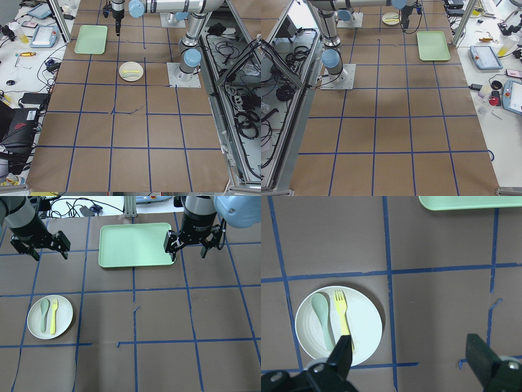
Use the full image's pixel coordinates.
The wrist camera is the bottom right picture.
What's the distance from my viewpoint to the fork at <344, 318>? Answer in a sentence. The estimated depth of the fork at <344, 318> from the camera is 45.0 cm.
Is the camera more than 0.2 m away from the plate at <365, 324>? Yes
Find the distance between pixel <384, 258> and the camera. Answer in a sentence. The camera sees pixel <384, 258> at a depth of 42.9 cm.
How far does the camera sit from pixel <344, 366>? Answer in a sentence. Relative to the camera, pixel <344, 366> sits at a depth of 12.3 cm.
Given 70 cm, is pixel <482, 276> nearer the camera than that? Yes
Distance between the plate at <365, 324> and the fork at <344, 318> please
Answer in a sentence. Between the plate at <365, 324> and the fork at <344, 318>, the distance is 5.2 cm.
